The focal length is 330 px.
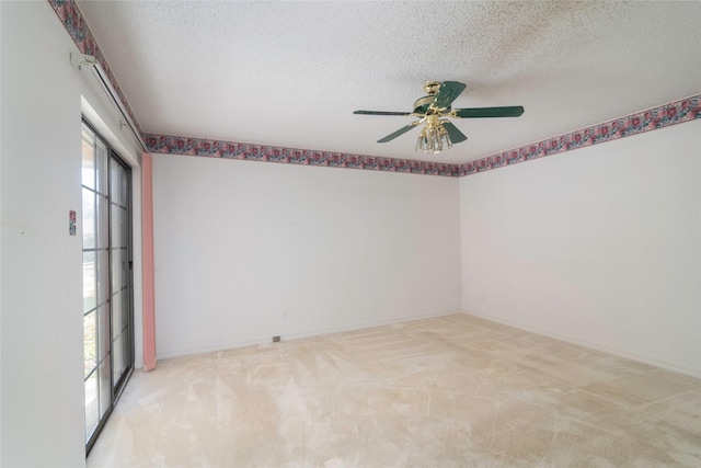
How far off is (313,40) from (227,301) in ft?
10.1

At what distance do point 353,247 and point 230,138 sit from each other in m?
2.15

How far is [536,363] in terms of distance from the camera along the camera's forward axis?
3352 millimetres

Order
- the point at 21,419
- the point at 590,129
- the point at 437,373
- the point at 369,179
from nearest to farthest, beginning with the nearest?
the point at 21,419 → the point at 437,373 → the point at 590,129 → the point at 369,179

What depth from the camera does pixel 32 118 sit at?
4.04 feet

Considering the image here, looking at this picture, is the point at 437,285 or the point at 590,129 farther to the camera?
the point at 437,285

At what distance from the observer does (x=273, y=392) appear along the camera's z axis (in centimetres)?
279

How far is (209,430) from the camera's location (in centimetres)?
226

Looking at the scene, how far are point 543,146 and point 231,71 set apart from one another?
12.6 feet

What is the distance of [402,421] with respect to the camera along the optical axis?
2332 millimetres

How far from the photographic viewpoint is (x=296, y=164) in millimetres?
4387

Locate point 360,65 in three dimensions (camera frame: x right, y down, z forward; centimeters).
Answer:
(7, -117, 228)

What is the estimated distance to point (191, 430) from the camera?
7.41 ft

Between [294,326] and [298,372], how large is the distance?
3.70 feet

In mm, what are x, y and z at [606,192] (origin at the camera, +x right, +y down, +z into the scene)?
(2833, -461, 3627)

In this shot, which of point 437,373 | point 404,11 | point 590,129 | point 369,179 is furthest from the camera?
point 369,179

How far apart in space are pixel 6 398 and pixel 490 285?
5.18m

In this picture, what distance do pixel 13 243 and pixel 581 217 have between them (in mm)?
4751

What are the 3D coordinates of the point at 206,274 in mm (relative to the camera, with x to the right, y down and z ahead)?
(-1706, 480, 3879)

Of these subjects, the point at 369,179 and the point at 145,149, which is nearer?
the point at 145,149

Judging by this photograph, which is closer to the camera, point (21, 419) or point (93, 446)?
point (21, 419)

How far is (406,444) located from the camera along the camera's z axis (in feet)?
6.84

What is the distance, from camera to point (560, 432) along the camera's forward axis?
7.16ft
